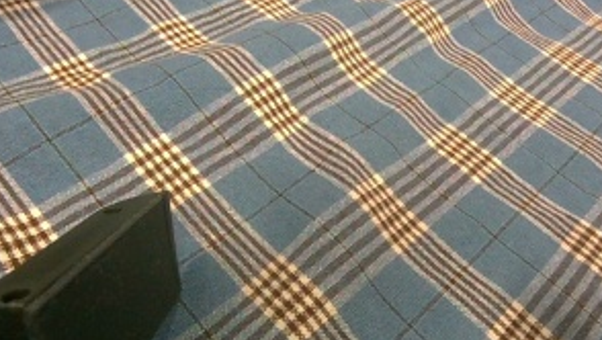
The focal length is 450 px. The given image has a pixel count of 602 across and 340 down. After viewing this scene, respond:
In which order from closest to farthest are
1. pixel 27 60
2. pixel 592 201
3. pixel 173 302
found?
pixel 173 302 < pixel 592 201 < pixel 27 60

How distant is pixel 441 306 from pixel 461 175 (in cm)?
3.9

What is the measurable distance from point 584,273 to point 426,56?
84 millimetres

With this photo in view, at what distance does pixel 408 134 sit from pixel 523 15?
8.1 cm

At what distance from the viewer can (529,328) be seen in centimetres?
9.4

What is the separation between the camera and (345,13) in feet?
0.52

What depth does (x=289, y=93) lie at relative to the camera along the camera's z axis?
13.5 centimetres

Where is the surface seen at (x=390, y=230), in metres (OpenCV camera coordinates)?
(0.022, 0.015, 0.109)

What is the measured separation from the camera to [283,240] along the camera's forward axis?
0.349 ft

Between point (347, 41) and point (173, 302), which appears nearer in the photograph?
point (173, 302)

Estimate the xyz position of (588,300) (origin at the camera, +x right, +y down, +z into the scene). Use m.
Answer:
(0.069, 0.031, 0.098)

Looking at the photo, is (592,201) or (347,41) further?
(347,41)

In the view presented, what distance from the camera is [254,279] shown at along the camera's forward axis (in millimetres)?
100

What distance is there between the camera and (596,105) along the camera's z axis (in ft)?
0.45

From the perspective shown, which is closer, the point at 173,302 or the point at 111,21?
the point at 173,302

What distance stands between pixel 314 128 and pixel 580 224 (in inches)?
3.06

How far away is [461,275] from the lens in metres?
0.10

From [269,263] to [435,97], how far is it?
7.5 centimetres

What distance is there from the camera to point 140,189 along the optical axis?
0.11 m

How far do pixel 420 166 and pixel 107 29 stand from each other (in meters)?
0.11

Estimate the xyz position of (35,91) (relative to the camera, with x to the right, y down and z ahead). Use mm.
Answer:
(-73, -22, 134)

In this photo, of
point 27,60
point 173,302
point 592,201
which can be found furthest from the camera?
point 27,60

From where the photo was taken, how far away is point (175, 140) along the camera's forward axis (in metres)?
0.12
